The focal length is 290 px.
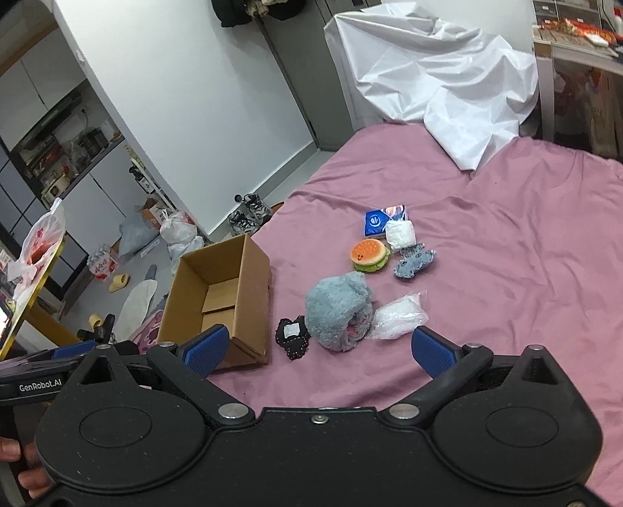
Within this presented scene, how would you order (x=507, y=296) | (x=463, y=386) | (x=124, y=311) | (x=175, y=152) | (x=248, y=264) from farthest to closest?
1. (x=124, y=311)
2. (x=175, y=152)
3. (x=248, y=264)
4. (x=507, y=296)
5. (x=463, y=386)

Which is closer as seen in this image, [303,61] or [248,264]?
[248,264]

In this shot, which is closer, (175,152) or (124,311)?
(175,152)

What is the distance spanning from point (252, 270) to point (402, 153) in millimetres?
415

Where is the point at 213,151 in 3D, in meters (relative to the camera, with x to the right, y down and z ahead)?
(-0.546, -0.545, 1.366)

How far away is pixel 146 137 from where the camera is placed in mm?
1097

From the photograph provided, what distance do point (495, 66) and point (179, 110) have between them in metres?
1.308

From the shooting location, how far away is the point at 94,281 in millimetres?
1976

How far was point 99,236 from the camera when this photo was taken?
1.961 m

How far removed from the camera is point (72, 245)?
207.9 centimetres

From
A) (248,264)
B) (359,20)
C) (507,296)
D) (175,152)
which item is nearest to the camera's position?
(507,296)

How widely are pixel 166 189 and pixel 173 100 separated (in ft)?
1.539

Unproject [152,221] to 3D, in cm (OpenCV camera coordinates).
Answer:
(-114.9, -24.3, 176.1)

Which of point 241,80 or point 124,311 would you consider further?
point 124,311

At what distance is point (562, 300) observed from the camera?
0.257 m

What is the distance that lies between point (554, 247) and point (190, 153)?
146.3 centimetres

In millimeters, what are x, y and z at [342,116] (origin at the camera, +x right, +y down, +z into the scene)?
(132, -776, 1480)

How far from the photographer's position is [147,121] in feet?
3.506

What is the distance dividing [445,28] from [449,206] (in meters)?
0.665

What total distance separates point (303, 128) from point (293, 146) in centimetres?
13.6

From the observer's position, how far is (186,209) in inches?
54.99

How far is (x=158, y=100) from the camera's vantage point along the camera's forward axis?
3.490ft

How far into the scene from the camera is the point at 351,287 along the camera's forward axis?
35.8cm
